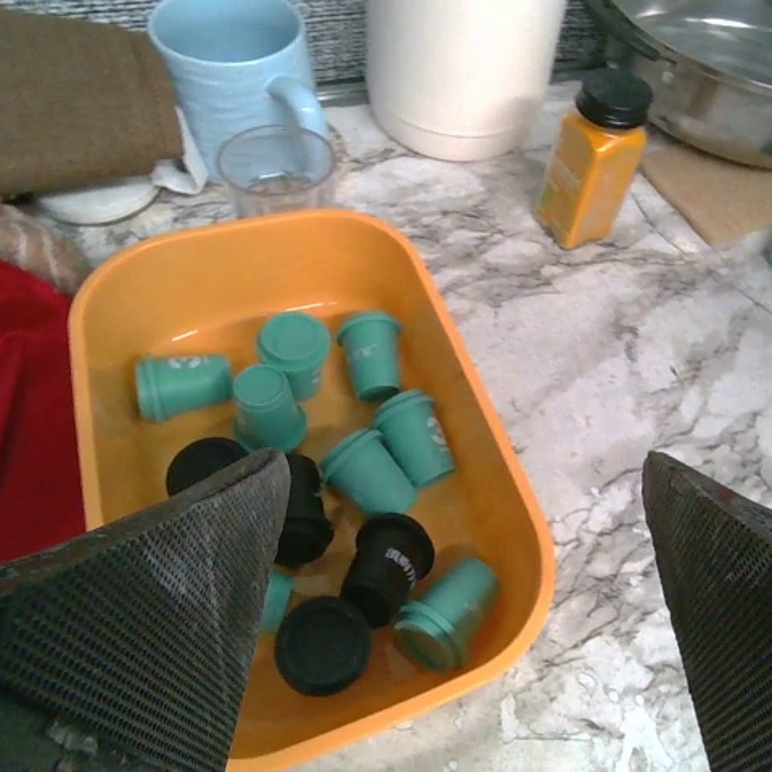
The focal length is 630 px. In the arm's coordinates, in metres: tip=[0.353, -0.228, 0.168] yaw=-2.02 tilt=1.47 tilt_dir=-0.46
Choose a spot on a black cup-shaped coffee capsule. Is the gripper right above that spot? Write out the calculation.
Black cup-shaped coffee capsule: pixel (393, 558)
Spot straight below the gripper: (411, 609)
Offset right in the picture: about -0.009 m
Offset up in the picture: about 0.019 m
Picture right, in the arm's axes = (cos(yaw), sin(yaw)) = (cos(-2.02), sin(-2.02)) = (-0.434, -0.901)
Picture up, in the arm's axes = (-sin(yaw), cos(yaw)) = (0.901, -0.434)
Move = offset right * picture right + offset up * picture up = -0.009 * (-0.434, -0.901) + 0.019 * (0.901, -0.434) = (0.021, 0.000) m
Goal = tip + move = (0.353, -0.228) + (0.021, 0.000) = (0.374, -0.228) m
Length of the move = sqrt(0.021^2 + 0.000^2) = 0.021 m
Lined up (within 0.02 m)? 0.021 >= 0.02, so no
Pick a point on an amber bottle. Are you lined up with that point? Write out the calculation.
Amber bottle: pixel (603, 137)
Spot straight below the gripper: (411, 609)
Offset right in the picture: about 0.095 m
Offset up in the picture: about 0.254 m
Picture right, in the arm's axes = (cos(yaw), sin(yaw)) = (cos(-2.02), sin(-2.02)) = (-0.434, -0.901)
Picture up, in the arm's axes = (-sin(yaw), cos(yaw)) = (0.901, -0.434)
Move = offset right * picture right + offset up * picture up = 0.095 * (-0.434, -0.901) + 0.254 * (0.901, -0.434) = (0.188, -0.196) m
Goal = tip + move = (0.353, -0.228) + (0.188, -0.196) = (0.541, -0.424) m
Length of the move = sqrt(0.188^2 + (-0.196)^2) = 0.272 m
Lined up (within 0.02 m)? 0.272 >= 0.02, so no
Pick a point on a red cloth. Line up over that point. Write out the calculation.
Red cloth: pixel (16, 475)
Spot straight below the gripper: (411, 609)
Offset right in the picture: about -0.187 m
Offset up in the picture: about 0.061 m
Picture right, in the arm's axes = (cos(yaw), sin(yaw)) = (cos(-2.02), sin(-2.02)) = (-0.434, -0.901)
Picture up, in the arm's axes = (-sin(yaw), cos(yaw)) = (0.901, -0.434)
Move = offset right * picture right + offset up * picture up = -0.187 * (-0.434, -0.901) + 0.061 * (0.901, -0.434) = (0.136, 0.142) m
Goal = tip + move = (0.353, -0.228) + (0.136, 0.142) = (0.489, -0.086) m
Length of the move = sqrt(0.136^2 + 0.142^2) = 0.197 m
Lined up before moving (within 0.02 m)? 0.197 >= 0.02, so no
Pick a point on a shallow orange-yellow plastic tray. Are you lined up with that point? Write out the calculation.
Shallow orange-yellow plastic tray: pixel (185, 293)
Spot straight below the gripper: (411, 609)
Offset right in the picture: about -0.127 m
Offset up in the picture: about 0.157 m
Picture right, in the arm's axes = (cos(yaw), sin(yaw)) = (cos(-2.02), sin(-2.02)) = (-0.434, -0.901)
Picture up, in the arm's axes = (-sin(yaw), cos(yaw)) = (0.901, -0.434)
Move = offset right * picture right + offset up * picture up = -0.127 * (-0.434, -0.901) + 0.157 * (0.901, -0.434) = (0.197, 0.046) m
Goal = tip + move = (0.353, -0.228) + (0.197, 0.046) = (0.550, -0.182) m
Length of the move = sqrt(0.197^2 + 0.046^2) = 0.202 m
Lined up (within 0.02 m)? 0.202 >= 0.02, so no
